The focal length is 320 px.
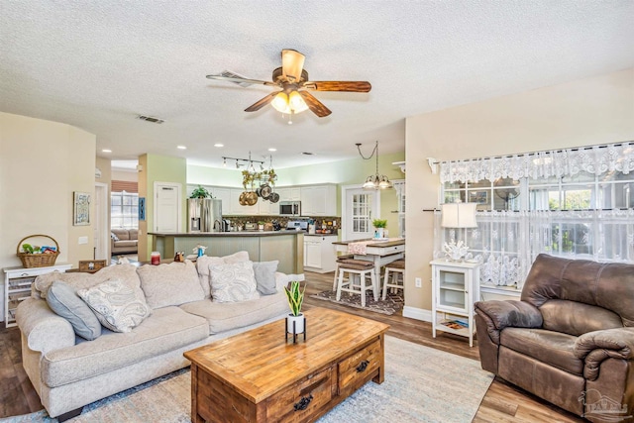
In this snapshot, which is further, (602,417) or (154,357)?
(154,357)

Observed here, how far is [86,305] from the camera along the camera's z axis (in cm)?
246

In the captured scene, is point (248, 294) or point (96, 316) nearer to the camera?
point (96, 316)

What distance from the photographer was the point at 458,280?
3631mm

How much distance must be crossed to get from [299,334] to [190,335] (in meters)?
1.01

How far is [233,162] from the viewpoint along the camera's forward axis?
815 cm

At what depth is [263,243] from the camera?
6281 mm

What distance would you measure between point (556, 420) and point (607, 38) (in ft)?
8.95

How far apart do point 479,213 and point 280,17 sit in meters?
2.96

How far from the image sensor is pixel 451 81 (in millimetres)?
3170

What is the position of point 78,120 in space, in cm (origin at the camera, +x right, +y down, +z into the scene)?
(-321, -123, 436)

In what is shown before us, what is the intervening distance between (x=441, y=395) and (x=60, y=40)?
388 centimetres

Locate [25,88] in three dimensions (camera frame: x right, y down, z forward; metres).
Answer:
(-2.95, -1.24, 3.27)

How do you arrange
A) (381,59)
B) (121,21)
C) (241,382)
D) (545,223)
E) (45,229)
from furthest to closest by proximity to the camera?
(45,229)
(545,223)
(381,59)
(121,21)
(241,382)

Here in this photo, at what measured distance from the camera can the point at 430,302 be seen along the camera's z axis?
13.4 feet

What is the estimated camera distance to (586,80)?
308 cm

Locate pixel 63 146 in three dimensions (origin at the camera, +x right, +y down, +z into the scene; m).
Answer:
(-3.57, -0.92, 4.56)

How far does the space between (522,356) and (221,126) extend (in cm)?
443

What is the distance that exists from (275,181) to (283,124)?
4.53m

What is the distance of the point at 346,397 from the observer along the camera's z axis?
2234 mm

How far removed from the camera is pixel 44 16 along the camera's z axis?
6.95 ft

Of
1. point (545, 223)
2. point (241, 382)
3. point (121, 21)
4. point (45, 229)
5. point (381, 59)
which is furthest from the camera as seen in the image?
point (45, 229)
